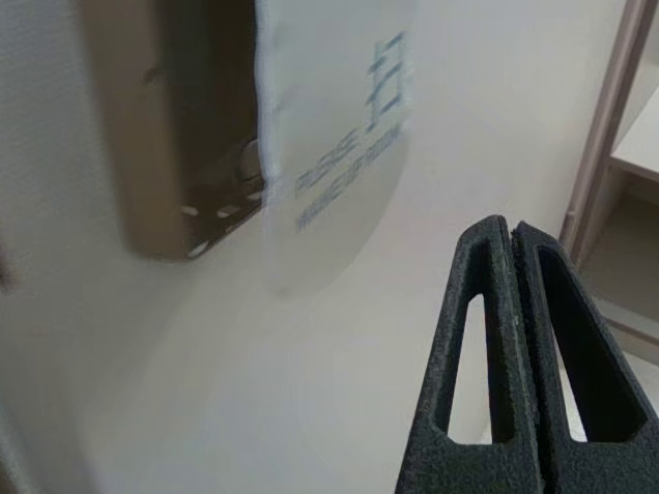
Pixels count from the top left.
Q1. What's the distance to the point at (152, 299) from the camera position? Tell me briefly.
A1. The camera sees the point at (152, 299) at a depth of 0.258m.

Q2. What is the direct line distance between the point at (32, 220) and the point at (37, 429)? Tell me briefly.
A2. The straight-line distance between the point at (32, 220) and the point at (37, 429) is 0.090m.

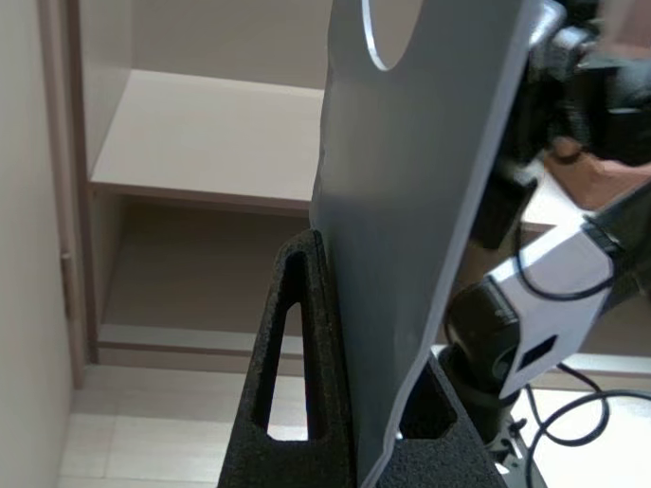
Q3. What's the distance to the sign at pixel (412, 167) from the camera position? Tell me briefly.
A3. The camera sees the sign at pixel (412, 167) at a depth of 0.080m.

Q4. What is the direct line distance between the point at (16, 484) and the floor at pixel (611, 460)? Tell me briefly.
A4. The straight-line distance between the point at (16, 484) and the floor at pixel (611, 460) is 1.058m.

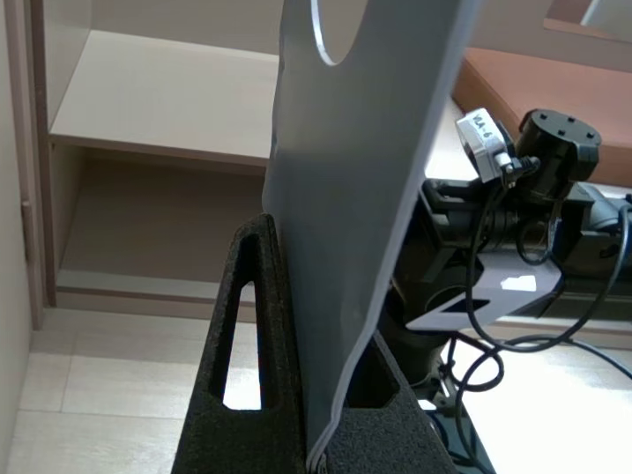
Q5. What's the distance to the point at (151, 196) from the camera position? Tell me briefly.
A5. The camera sees the point at (151, 196) at a depth of 1.410m.

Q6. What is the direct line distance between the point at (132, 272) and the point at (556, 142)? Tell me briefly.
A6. The straight-line distance between the point at (132, 272) and the point at (556, 142) is 0.946m.

